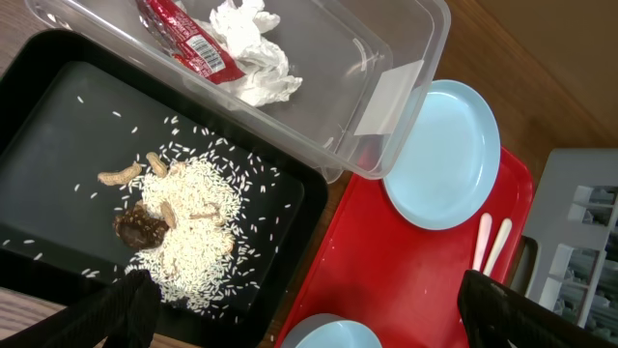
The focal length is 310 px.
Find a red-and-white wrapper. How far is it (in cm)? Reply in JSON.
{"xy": [187, 43], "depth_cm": 24.5}
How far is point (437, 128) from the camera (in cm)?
40.7
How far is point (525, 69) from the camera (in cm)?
49.0
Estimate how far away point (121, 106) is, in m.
0.275
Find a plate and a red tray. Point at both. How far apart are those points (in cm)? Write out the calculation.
Plate: pixel (440, 178), depth ~ 41.3 cm
Red tray: pixel (384, 276), depth ~ 38.7 cm
Gap across the image ~ 14.6 cm
Depth gap = 41.3 - 38.7 = 2.6 cm
Straight-line distance = sqrt(gap across the image**2 + depth gap**2) = sqrt(14.6**2 + 2.6**2) = 14.8 cm
